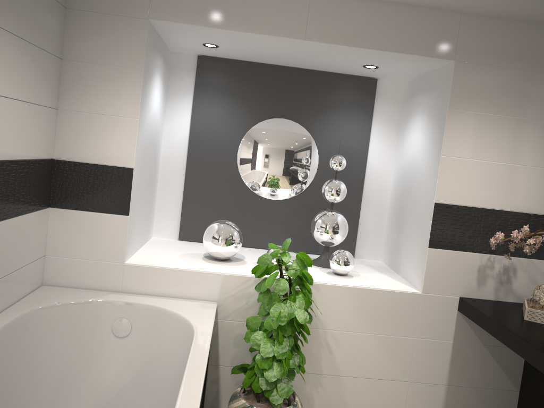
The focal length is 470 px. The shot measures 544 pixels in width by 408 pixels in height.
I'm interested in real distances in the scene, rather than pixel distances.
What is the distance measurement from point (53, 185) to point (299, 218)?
1745 mm

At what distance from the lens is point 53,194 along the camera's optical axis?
106 inches

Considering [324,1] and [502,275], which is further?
[502,275]

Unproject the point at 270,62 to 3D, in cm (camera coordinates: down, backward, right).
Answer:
(-93, -346, -1)

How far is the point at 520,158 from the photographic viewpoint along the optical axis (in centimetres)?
283

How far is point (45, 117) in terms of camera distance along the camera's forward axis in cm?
251

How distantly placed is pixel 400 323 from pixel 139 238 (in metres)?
1.74

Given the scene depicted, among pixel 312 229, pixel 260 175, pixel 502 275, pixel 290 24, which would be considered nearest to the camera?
pixel 290 24

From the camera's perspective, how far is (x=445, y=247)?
9.34 feet

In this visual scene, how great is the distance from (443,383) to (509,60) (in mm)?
1997

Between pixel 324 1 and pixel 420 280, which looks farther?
pixel 420 280

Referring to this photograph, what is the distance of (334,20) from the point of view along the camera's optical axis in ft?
8.88

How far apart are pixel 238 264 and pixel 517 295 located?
5.70 feet

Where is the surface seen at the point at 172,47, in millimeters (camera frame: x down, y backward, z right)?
(-997, -3318, -702)

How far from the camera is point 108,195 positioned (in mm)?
2703

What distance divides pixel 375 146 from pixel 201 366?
2.28 meters

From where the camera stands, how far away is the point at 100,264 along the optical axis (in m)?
2.73

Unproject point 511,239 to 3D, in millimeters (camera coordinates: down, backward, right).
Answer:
(290, -2692, 1371)

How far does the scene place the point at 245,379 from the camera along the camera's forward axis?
8.36 feet

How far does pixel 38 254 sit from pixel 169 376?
991 mm

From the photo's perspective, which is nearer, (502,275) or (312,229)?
(502,275)

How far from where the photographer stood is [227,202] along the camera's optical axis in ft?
11.7

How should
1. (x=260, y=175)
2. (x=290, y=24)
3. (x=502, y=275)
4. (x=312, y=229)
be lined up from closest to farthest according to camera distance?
(x=290, y=24)
(x=502, y=275)
(x=312, y=229)
(x=260, y=175)
